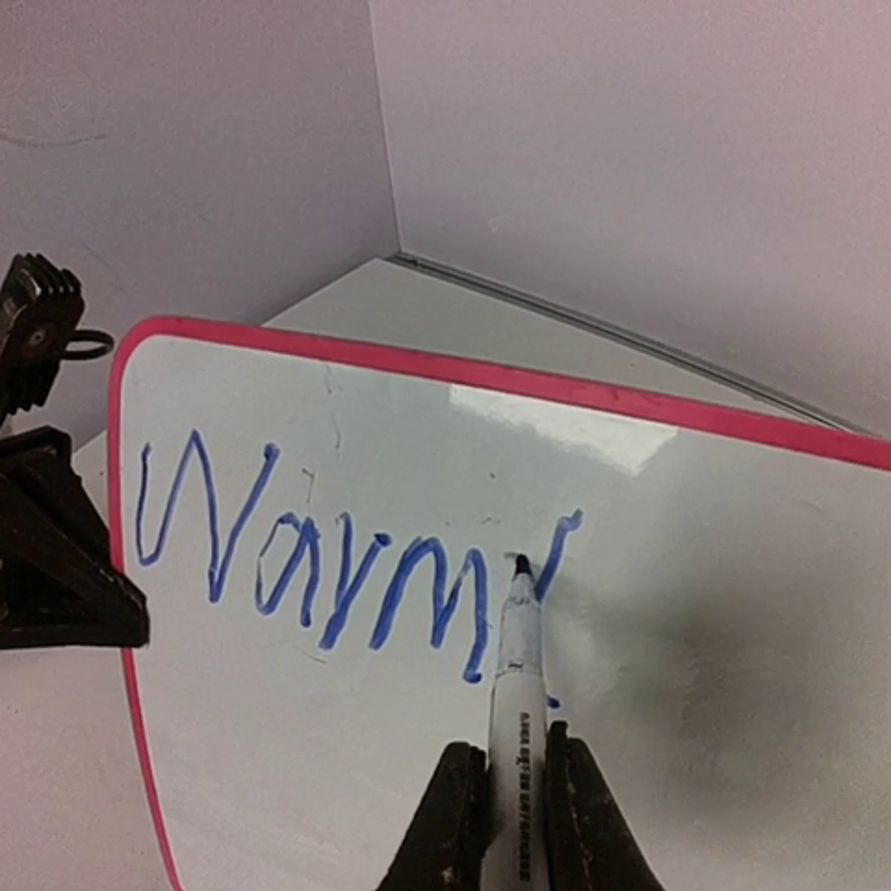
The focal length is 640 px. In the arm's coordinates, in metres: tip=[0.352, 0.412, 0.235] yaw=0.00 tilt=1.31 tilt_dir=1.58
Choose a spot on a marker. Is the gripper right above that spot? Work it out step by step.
Marker: pixel (516, 671)
Spot straight below the gripper: (525, 765)
Offset right in the image ~ -0.002 m
Offset up in the image ~ 0.019 m
Image right, in the arm's axes = (cos(yaw), sin(yaw)) = (cos(0.00), sin(0.00)) = (1.000, 0.000)
Image up, in the arm's axes = (-sin(yaw), cos(yaw)) = (0.000, 1.000)
Move = offset right * image right + offset up * image up = -0.002 * (1.000, 0.000) + 0.019 * (0.000, 1.000) = (-0.002, 0.019) m
Goal = tip + move = (0.352, 0.412) + (-0.002, 0.019) = (0.350, 0.431) m
Distance to move = sqrt((-0.002)**2 + 0.019**2) = 0.019 m
Lined up (within 0.02 m)? 0.019 < 0.02, so yes
